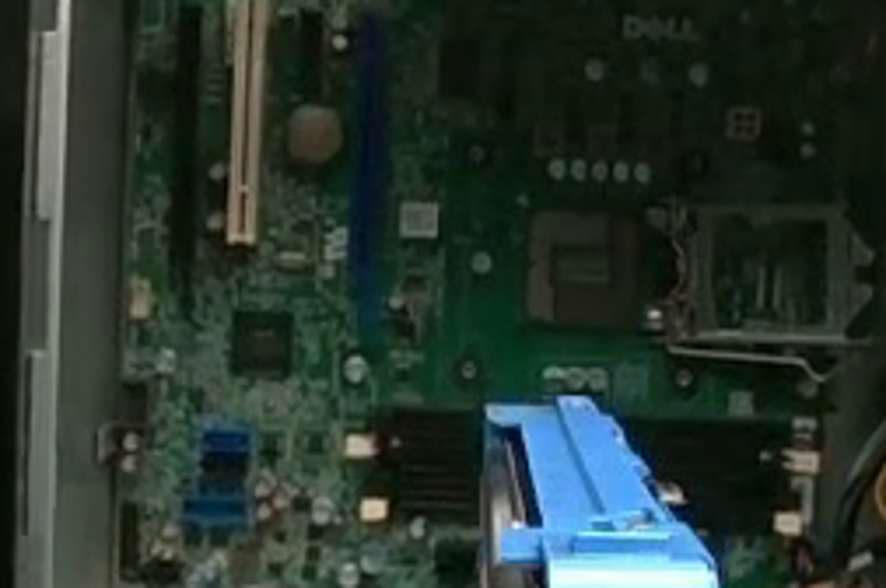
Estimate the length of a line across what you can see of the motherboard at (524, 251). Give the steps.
True size ~ 25.0 cm
Endpoints: (125, 235), (863, 266)
Apparent size = sqrt((863 - 125)**2 + (266 - 235)**2) = 739 px
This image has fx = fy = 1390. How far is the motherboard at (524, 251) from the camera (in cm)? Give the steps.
Distance from the camera = focal length * true size / apparent size = 1390 * 25.0 / 739 = 47.0 cm
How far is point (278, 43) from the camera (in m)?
0.474
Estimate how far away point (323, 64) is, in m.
0.475
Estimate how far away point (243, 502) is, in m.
0.477
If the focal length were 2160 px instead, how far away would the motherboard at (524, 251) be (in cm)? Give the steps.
Distance from the camera = focal length * true size / apparent size = 2160 * 25.0 / 739 = 73.1 cm
